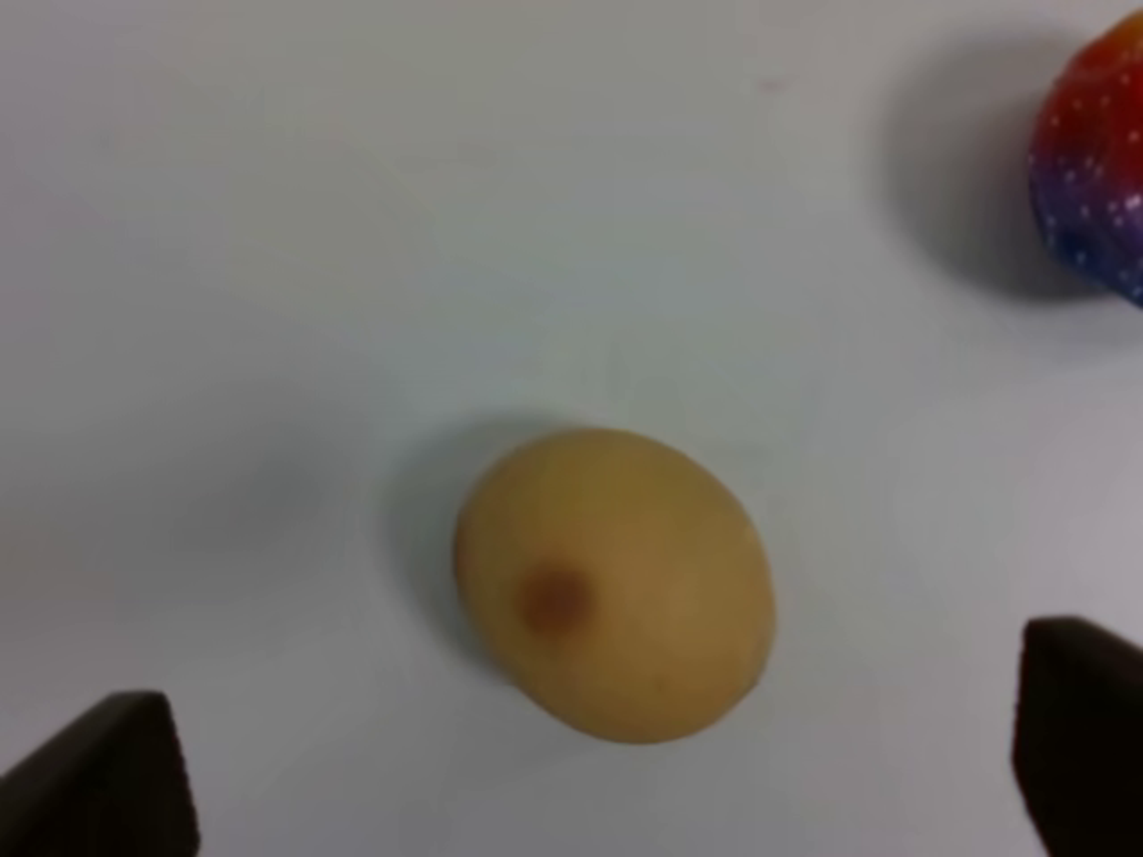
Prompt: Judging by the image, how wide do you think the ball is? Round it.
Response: approx. 3 inches

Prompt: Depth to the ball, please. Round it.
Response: approx. 9 inches

